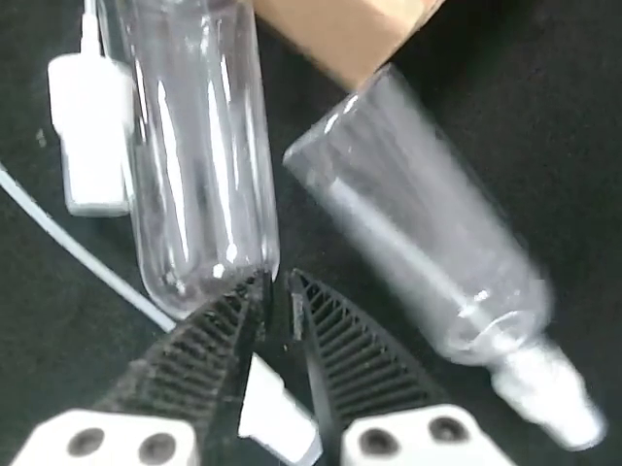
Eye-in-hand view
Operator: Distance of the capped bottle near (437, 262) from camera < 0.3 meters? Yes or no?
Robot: Yes
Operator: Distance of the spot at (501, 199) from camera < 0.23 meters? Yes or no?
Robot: Yes
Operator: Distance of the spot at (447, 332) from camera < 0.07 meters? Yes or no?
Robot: No
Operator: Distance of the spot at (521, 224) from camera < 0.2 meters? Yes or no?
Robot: Yes
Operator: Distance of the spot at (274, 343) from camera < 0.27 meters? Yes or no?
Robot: Yes
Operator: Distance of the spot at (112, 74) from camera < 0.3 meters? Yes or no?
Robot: Yes
